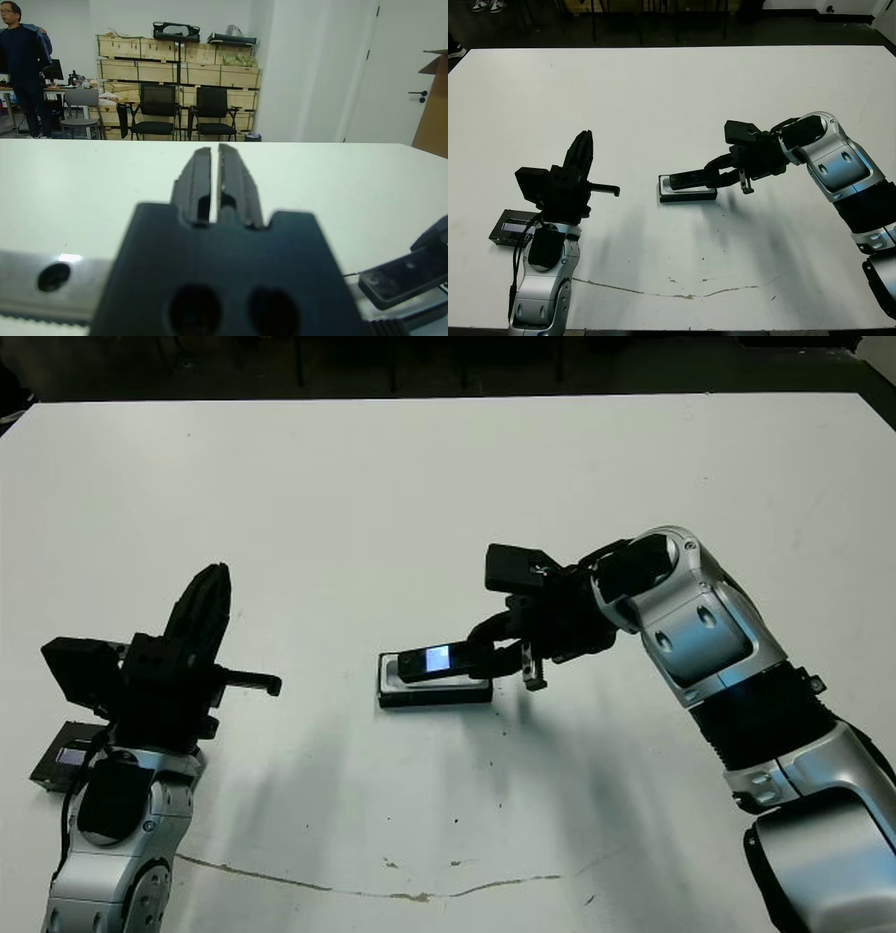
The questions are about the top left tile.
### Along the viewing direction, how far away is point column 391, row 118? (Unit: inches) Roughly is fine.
82in

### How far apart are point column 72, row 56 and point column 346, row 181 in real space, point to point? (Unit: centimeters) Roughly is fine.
384cm

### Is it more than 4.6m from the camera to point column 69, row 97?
no

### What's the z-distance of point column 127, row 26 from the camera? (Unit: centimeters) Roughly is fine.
270cm

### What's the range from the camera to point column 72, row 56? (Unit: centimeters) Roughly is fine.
297cm

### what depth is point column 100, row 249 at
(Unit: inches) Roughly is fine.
9in

